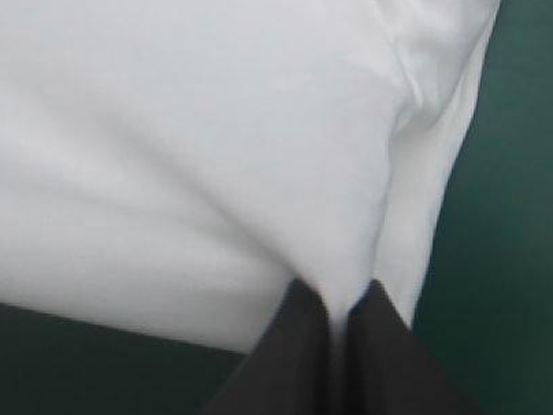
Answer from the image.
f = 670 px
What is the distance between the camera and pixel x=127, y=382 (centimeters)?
23.2cm
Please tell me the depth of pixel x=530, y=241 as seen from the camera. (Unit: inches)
7.9in
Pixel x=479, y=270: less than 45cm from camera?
yep
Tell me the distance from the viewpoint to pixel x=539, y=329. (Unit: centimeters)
20.2cm
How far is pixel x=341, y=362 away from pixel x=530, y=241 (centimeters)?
11.2cm
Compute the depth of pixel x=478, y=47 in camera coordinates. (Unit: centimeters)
19.9cm
